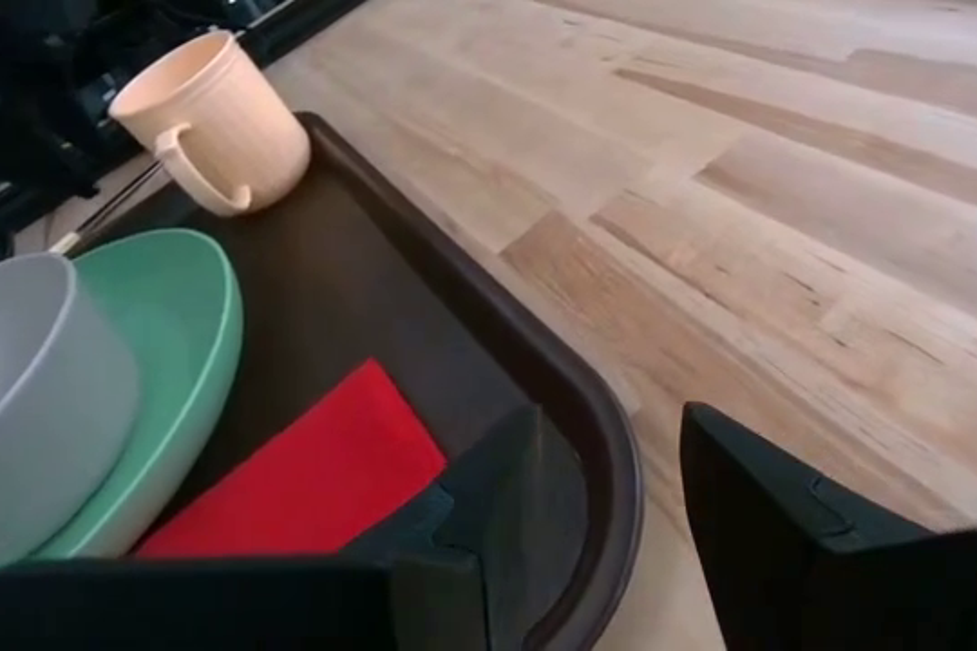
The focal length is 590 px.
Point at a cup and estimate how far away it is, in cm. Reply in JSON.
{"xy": [201, 109], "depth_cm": 33.7}
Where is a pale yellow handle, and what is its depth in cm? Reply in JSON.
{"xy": [221, 205], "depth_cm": 35.7}
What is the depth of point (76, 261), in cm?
36.0
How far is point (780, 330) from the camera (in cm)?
20.9
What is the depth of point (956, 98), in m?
0.25
